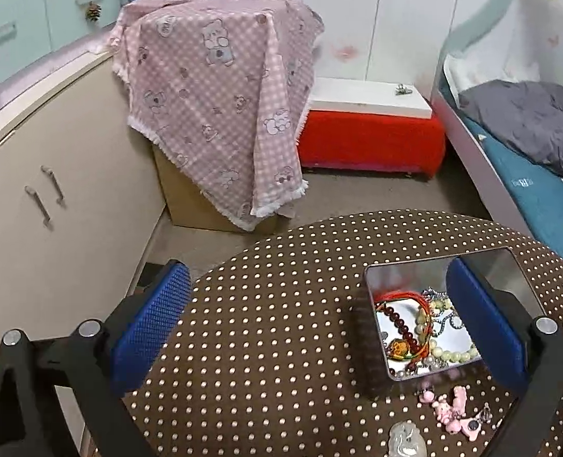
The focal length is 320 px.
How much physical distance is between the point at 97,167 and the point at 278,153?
511 millimetres

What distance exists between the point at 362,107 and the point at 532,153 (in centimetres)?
74.0

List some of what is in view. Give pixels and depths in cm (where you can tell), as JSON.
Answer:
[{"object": "pale jade pendant", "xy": [405, 445]}, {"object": "red bench", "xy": [372, 138], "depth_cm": 131.4}, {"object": "pink checked cloth", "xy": [219, 94], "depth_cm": 82.9}, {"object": "round dotted table", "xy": [255, 358], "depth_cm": 24.8}, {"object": "red cord bracelet", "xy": [408, 299]}, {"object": "cream cabinet", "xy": [6, 214]}]

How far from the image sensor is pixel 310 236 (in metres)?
0.339

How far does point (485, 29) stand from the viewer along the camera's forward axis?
111.0 centimetres

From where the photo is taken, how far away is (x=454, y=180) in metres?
1.469

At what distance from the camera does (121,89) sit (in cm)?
79.1

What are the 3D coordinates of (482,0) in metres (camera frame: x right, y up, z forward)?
(0.967, 1.075, 1.019)

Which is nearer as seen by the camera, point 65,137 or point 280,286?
point 280,286

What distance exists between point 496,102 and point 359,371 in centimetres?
131.8

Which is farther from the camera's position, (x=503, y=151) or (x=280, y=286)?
(x=503, y=151)

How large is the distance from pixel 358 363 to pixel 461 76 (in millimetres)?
1464

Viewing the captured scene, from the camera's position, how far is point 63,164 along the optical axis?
615 mm

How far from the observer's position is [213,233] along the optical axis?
4.153ft

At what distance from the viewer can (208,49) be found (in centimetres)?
74.6

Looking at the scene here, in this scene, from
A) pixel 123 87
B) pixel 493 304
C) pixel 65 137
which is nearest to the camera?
pixel 493 304

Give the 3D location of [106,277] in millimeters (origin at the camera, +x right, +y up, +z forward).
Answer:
(-525, -166, 857)

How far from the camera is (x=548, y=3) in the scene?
35.56 inches
